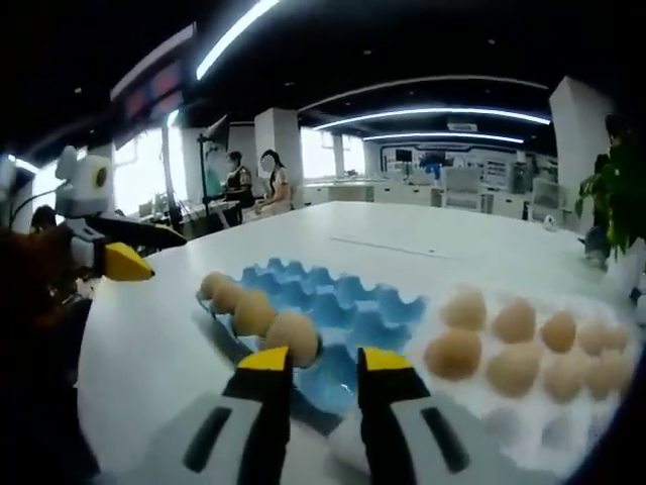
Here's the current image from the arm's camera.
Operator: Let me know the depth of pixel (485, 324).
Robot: about 12.9 centimeters
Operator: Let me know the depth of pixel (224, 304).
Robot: about 18.4 centimeters
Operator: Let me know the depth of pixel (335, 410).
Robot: about 9.4 centimeters
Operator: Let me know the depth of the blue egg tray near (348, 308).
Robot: about 19.3 centimeters
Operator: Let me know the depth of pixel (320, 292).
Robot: about 20.5 centimeters
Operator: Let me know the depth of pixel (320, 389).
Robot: about 11.4 centimeters
